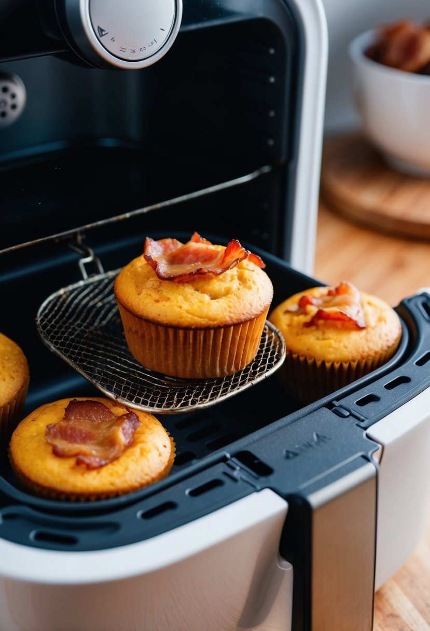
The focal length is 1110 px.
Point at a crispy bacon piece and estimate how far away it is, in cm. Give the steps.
Position in the image: (193, 257)
Endpoints: (144, 257), (259, 257)
Apparent size = 259 - 144 = 115 px
Real size ~ 5.7 cm
Depth = focal length * real size / apparent size = 1110 * 5.7 / 115 = 55.0 cm
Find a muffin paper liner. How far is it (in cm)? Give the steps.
Position in the image: (192, 347)
Endpoints: (126, 342), (258, 348)
Apparent size = sqrt((258 - 126)**2 + (348 - 342)**2) = 132 px
Real size ~ 6.5 cm
Depth = focal length * real size / apparent size = 1110 * 6.5 / 132 = 54.7 cm
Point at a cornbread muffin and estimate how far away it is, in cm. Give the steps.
Position in the image: (85, 475)
Endpoints: (9, 454), (173, 456)
Apparent size = sqrt((173 - 9)**2 + (456 - 454)**2) = 164 px
Real size ~ 7.2 cm
Depth = focal length * real size / apparent size = 1110 * 7.2 / 164 = 48.7 cm
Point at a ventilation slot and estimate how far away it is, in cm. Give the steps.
Position in the image: (53, 538)
Endpoints: (29, 535), (78, 541)
Apparent size = sqrt((78 - 29)**2 + (541 - 535)**2) = 49 px
Real size ~ 2.0 cm
Depth = focal length * real size / apparent size = 1110 * 2.0 / 49 = 45.3 cm
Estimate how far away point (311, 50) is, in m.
0.566
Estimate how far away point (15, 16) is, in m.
0.477
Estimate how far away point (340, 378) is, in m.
0.575
